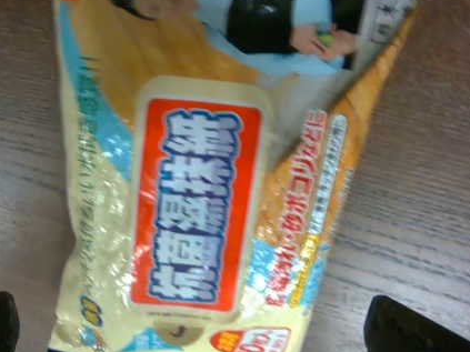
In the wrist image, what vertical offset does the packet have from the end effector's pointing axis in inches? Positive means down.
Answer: -2.1
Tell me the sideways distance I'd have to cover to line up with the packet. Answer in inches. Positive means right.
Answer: 0.4
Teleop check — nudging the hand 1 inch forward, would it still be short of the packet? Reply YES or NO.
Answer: YES
